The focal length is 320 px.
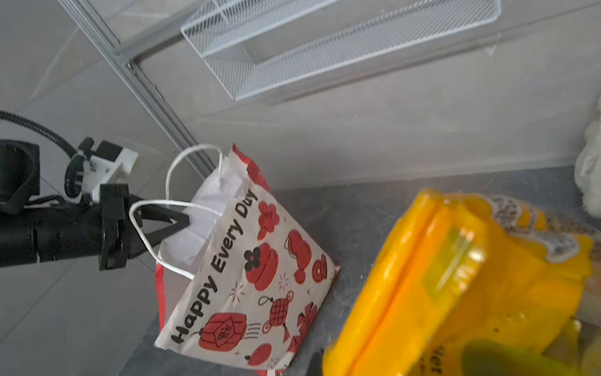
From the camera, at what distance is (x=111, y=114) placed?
30.34 inches

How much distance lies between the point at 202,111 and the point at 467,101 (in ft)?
2.00

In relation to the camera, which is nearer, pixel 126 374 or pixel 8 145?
pixel 8 145

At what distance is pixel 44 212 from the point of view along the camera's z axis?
0.37 metres

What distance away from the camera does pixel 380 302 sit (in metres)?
0.07

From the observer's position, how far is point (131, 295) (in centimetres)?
78.0

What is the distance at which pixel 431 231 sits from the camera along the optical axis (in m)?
0.06

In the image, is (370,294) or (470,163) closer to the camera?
(370,294)

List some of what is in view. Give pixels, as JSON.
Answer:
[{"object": "yellow packet", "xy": [462, 297]}]

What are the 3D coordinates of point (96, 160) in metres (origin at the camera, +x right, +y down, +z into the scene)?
(-0.254, -0.033, 0.430)

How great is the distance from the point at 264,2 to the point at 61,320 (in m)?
0.68

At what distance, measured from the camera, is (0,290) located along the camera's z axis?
608 millimetres

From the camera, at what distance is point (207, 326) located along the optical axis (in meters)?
0.37

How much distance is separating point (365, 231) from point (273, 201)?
0.24 meters

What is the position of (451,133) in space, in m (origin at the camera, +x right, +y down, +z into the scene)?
(0.290, -0.097, 0.572)

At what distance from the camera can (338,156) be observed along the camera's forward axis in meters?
0.73

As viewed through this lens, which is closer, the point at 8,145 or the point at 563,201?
the point at 8,145

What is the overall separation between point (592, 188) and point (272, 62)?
0.53 metres
